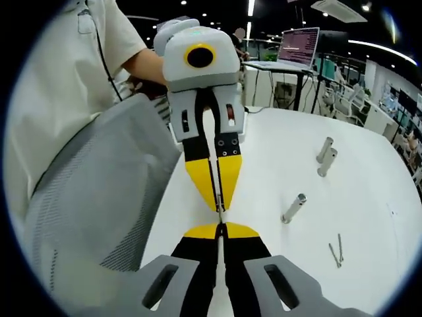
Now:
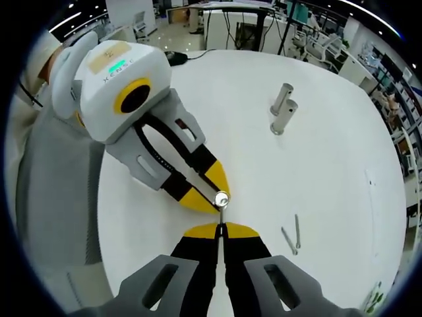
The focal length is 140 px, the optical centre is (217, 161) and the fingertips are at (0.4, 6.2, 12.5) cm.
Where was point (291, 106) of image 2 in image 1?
[333, 152]
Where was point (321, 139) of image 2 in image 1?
[353, 180]
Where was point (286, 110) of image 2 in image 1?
[330, 156]
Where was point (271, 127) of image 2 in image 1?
[317, 171]
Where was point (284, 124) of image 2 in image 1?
[328, 167]
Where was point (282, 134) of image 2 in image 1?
[326, 175]
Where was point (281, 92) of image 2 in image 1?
[325, 144]
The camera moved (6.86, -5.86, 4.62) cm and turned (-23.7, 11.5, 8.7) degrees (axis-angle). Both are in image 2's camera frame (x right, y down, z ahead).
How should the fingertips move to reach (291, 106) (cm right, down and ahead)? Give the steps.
Same point in image 1: (333, 152)
Lens distortion: large, but it mostly cancels out here
Without the rotation = (333, 152) rotated by (23.7, -11.5, -8.7) degrees = (297, 78)
Parallax in y = 78 − 106 = -28 px
Pixels from centre = 78 − 161 = -83 px
Depth = (focal length × move down − pixels from centre × move ahead) / parallax = (140 × (-5.86) − (-83) × 4.62) / (-28) = (-820.4 − (-383.46)) / (-28) = -436.94 / (-28) = 15.6 cm
Right of the camera ≈ 9.8 cm
Down from the camera ≈ -7.2 cm
Offset = (right, down, depth) − fingertips = (9.8, -7.2, 15.6) − (0.4, 6.2, 12.5) = (9.4, -13.4, 3.1) cm
Between the fingers? no
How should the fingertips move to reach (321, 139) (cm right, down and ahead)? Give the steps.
Same point in image 1: (353, 180)
Lens distortion: too large to triangulate
Depth by eye ≈ 22.3 cm
Right of the camera ≈ 20.9 cm
Down from the camera ≈ -4.4 cm
Offset = (right, down, depth) − fingertips = (20.9, -4.4, 22.3) − (0.4, 6.2, 12.5) = (20.5, -10.6, 9.8) cm
Between the fingers? no
